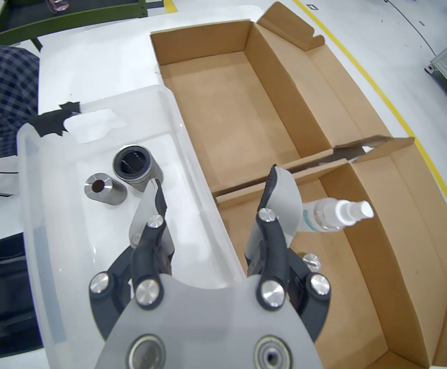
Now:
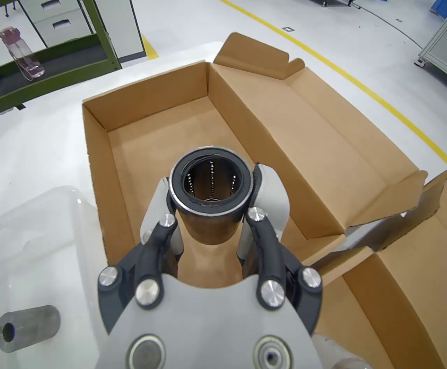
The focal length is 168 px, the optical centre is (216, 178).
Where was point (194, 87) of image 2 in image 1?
[235, 41]
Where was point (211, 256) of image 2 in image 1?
[240, 163]
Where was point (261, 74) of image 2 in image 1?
[289, 42]
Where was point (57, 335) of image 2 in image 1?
[123, 204]
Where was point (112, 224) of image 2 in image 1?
hidden
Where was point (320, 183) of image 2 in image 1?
[323, 120]
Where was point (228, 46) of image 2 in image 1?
[270, 12]
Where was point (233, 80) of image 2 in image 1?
[270, 40]
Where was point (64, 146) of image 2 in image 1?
[120, 71]
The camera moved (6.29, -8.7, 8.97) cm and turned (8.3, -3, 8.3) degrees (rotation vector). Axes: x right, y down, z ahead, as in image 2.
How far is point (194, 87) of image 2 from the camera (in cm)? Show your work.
Match in image 1: (235, 41)
Lens distortion: too large to triangulate
Depth ~ 30.5 cm
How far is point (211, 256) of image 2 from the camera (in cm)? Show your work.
Match in image 1: (240, 163)
Lens distortion: small
Without the rotation = (240, 163) rotated by (-8.3, 3, -8.3) degrees = (248, 183)
Disparity in y = 183 - 256 = -73 px
Pixels from centre = 183 - 178 = 5 px
Depth = (focal length * move down - pixels from centre * move ahead) / disparity = (168 * (-8.7) - 5 * 8.97) / (-73) = (-1461.6 - 44.85) / (-73) = -1506.45 / (-73) = 20.6 cm
